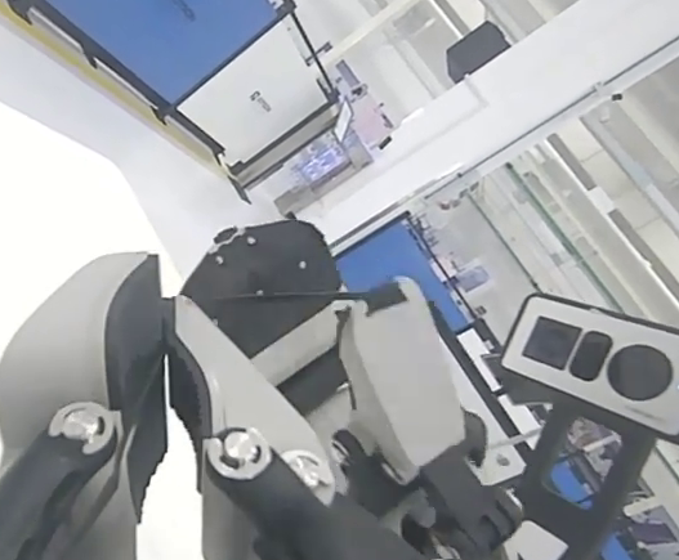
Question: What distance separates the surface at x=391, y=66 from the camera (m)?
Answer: 4.84 m

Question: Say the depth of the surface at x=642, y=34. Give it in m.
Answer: 3.07 m

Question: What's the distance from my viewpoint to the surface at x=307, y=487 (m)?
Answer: 0.09 m

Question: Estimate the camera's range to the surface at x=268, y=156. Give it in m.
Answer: 4.41 m

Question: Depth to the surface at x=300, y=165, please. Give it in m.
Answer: 4.54 m

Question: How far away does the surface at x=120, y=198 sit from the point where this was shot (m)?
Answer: 0.68 m

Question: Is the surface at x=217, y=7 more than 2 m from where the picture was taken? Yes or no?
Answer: Yes

